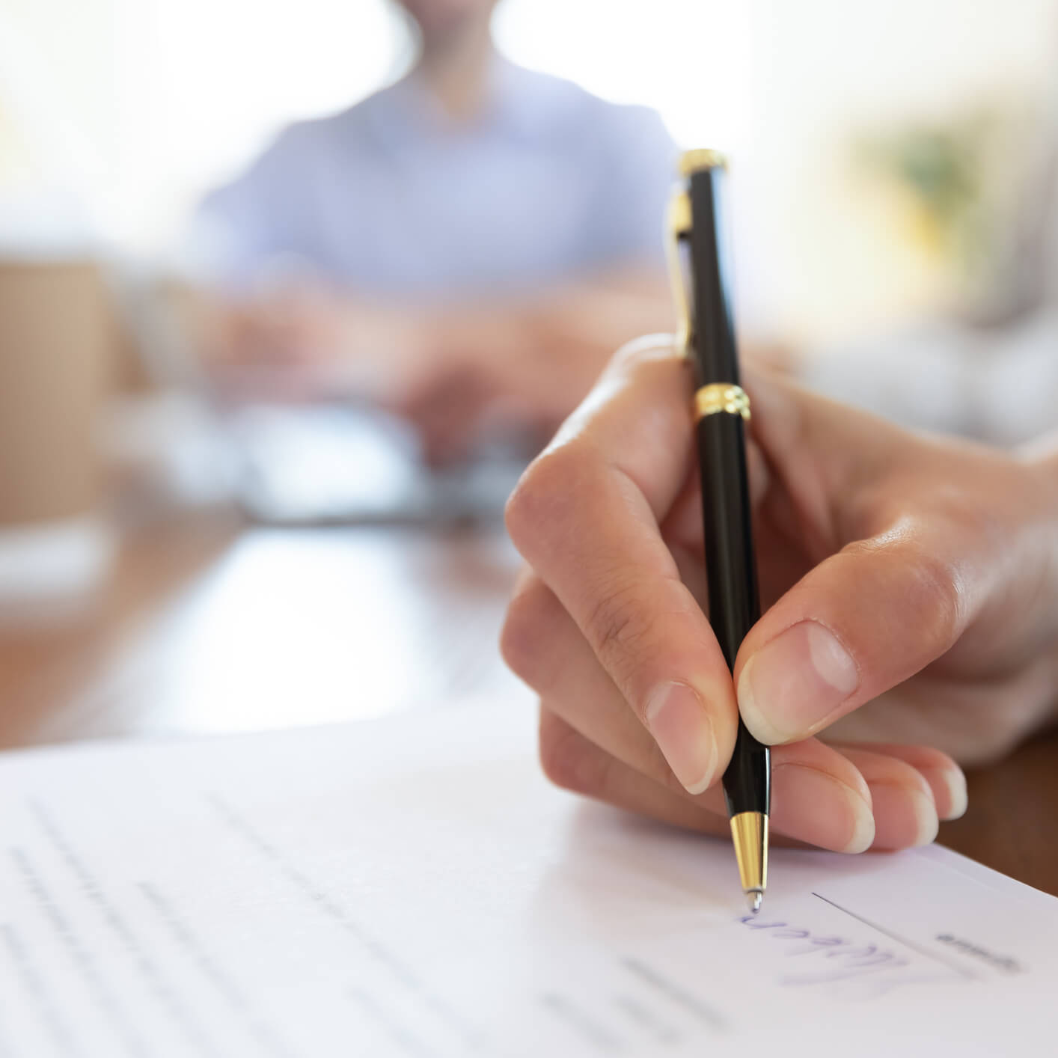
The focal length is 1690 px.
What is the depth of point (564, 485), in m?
0.288
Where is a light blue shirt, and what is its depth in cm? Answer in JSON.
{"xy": [451, 194], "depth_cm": 129.2}
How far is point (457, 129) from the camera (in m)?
1.273
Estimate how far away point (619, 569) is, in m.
0.277
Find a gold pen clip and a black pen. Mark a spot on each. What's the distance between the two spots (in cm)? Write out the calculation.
Gold pen clip: pixel (678, 267), depth ≈ 35.2 cm
Black pen: pixel (719, 474), depth ≈ 29.8 cm
Gap across the image ≈ 4.6 cm
Depth gap = 35.2 − 29.8 = 5.4 cm
Distance = √(gap across the image² + depth gap²) = √(4.6² + 5.4²) = 7.1 cm
